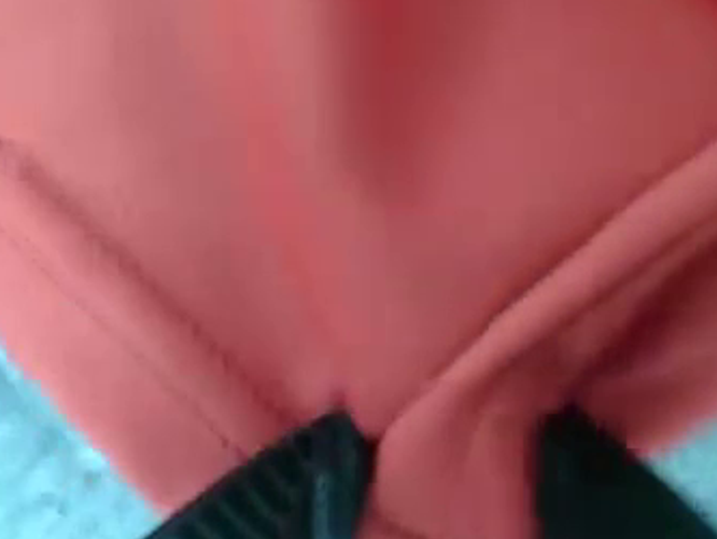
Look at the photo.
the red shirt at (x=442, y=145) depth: 11.3 cm
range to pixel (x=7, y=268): 12.7 cm
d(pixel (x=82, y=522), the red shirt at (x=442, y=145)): 7.8 cm
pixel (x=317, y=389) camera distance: 12.9 cm
